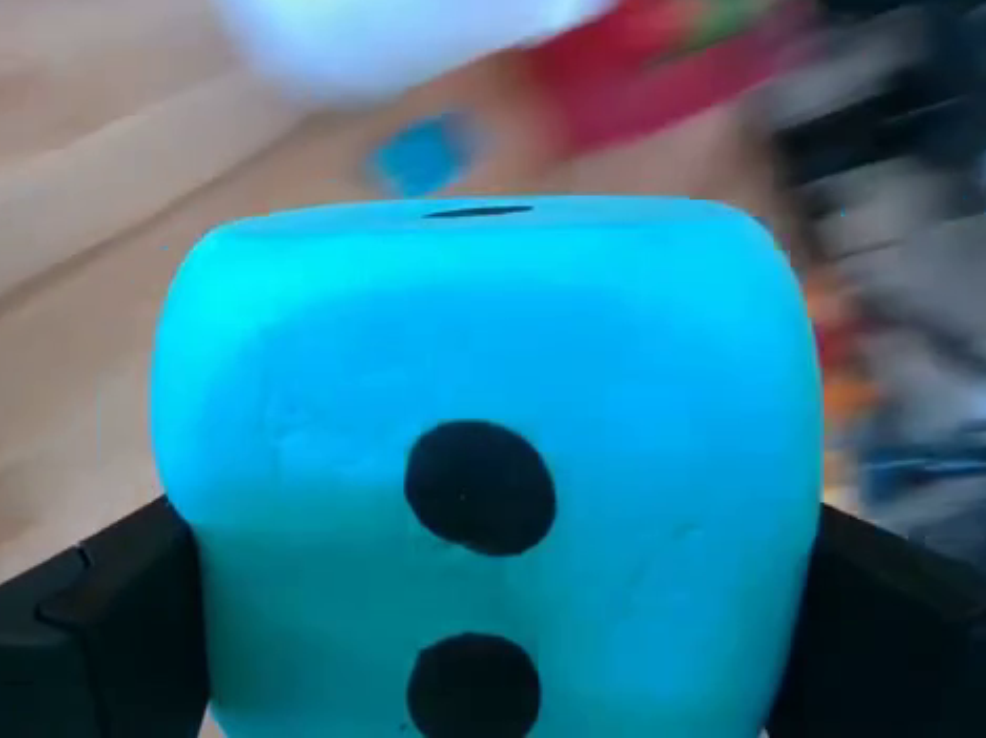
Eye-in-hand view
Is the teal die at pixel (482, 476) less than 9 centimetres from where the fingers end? yes
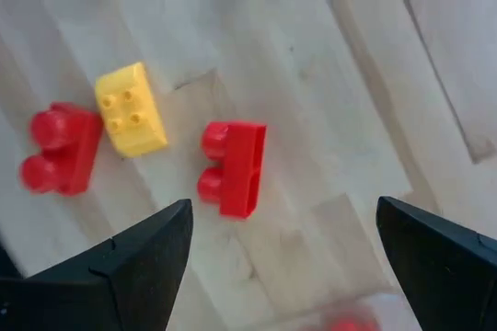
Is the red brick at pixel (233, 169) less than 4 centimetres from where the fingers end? no
